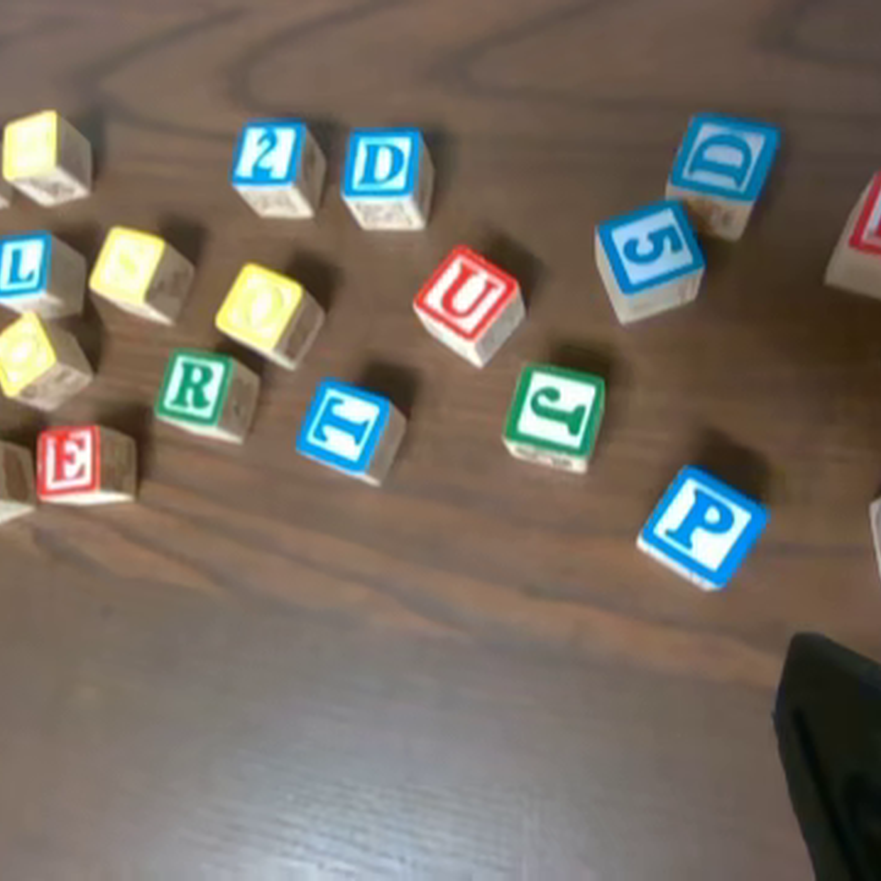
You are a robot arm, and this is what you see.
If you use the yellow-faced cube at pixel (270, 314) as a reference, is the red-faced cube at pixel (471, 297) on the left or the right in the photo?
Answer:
Right
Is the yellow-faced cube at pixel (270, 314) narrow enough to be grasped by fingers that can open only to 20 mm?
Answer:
No
